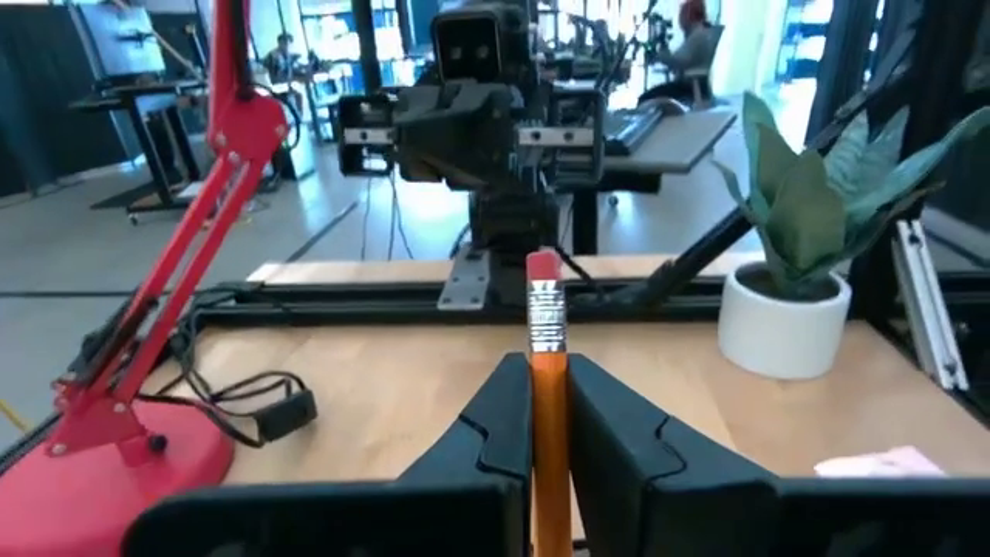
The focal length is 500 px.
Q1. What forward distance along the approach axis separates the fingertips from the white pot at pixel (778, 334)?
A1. ~27.7 cm.

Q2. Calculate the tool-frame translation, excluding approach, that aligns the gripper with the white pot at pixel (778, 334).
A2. 22.0 cm to the right, 12.5 cm down.

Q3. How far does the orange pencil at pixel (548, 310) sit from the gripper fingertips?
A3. ~1.7 cm.

